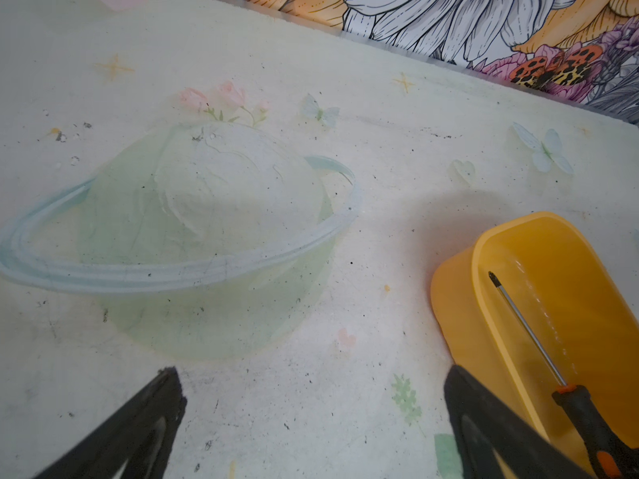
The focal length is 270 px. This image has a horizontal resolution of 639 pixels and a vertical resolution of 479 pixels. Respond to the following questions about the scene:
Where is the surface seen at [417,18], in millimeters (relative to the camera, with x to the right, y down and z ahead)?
(140, -297, 380)

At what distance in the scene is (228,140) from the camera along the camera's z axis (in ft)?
0.827

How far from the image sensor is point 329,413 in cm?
20.4

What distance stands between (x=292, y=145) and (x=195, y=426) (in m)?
0.231

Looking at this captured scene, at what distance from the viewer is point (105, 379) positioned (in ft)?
0.556

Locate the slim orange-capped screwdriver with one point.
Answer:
[580, 410]

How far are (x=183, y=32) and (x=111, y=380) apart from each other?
30.9cm

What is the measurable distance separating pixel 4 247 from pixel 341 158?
0.889 ft

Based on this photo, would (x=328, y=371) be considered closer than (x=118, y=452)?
No

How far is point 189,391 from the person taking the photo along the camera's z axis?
0.594 feet

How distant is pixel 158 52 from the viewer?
261 mm

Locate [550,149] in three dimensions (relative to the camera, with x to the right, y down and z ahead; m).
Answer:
(0.369, -0.134, 0.430)

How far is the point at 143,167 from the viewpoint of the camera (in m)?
0.220

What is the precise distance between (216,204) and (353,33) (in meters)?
0.337

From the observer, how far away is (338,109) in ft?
1.023

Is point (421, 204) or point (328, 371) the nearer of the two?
point (328, 371)

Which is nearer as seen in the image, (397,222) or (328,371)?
(328,371)

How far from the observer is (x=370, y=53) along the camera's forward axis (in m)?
0.364
